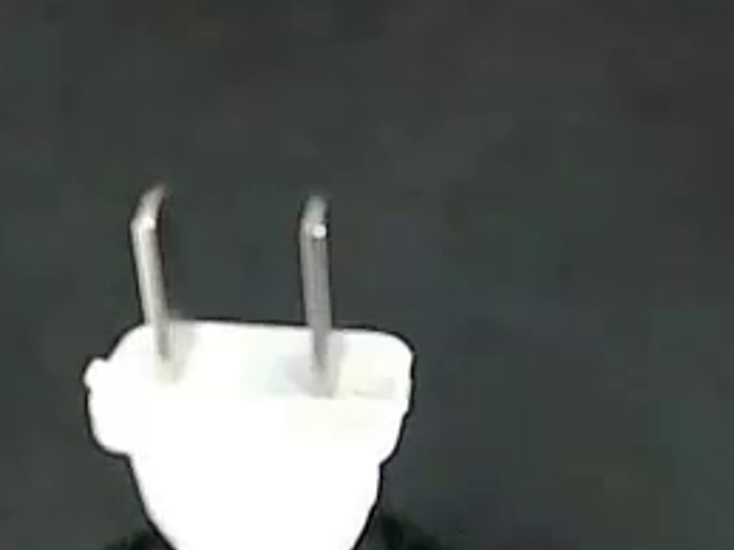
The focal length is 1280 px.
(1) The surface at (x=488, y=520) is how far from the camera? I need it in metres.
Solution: about 0.214 m
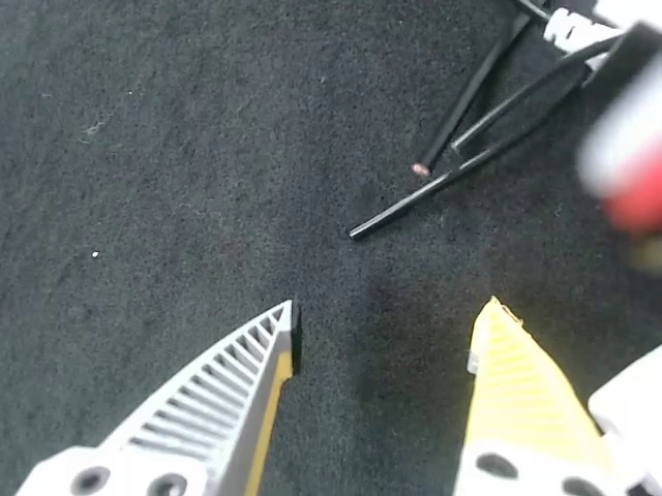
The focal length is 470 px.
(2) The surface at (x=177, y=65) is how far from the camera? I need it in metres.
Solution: about 0.182 m
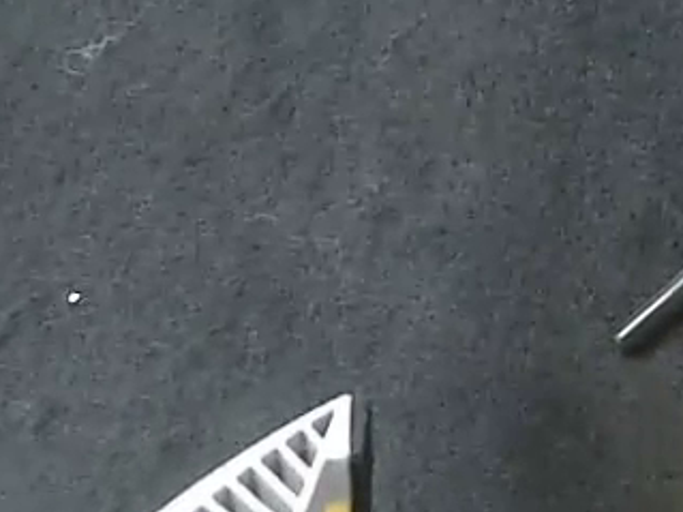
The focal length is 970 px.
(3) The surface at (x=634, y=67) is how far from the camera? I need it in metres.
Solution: about 0.160 m
